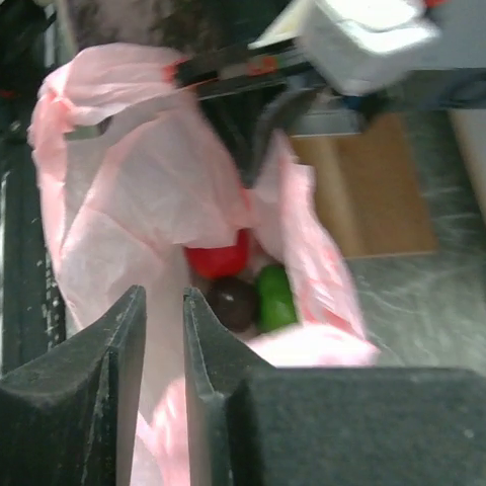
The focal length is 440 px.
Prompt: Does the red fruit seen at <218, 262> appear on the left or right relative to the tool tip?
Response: For the red fruit seen at <218, 262>, it's right.

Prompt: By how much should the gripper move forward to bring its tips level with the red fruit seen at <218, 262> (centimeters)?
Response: About 20.5 centimeters along the axis.

